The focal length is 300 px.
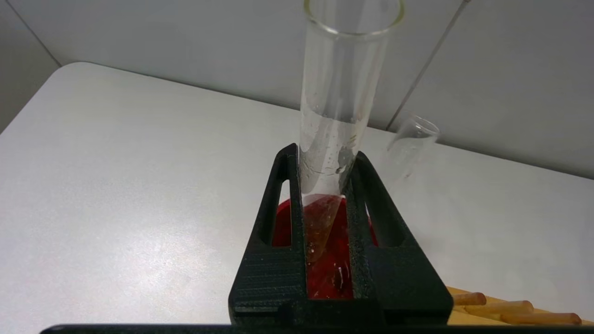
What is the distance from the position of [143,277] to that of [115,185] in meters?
0.098

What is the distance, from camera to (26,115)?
1.064ft

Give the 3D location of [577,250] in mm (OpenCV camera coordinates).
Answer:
(285, 86, 298)

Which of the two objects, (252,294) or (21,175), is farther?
(21,175)

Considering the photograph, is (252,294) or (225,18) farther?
(225,18)

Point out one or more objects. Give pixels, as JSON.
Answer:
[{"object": "clear test tube", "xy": [345, 83]}, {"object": "cup", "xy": [336, 271]}]

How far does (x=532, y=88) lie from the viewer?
0.262 m

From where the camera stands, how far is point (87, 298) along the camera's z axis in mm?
243

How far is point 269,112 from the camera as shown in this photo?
1.159 ft

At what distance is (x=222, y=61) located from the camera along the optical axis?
1.029 ft

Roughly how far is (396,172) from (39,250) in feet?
1.136

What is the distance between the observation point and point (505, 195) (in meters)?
0.323

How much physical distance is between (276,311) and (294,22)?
0.802 feet

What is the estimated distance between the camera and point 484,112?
0.983ft

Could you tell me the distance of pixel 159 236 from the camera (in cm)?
27.2

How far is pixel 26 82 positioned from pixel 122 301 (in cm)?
36.6

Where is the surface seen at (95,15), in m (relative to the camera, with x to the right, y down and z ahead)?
(-0.195, -0.147, 0.290)
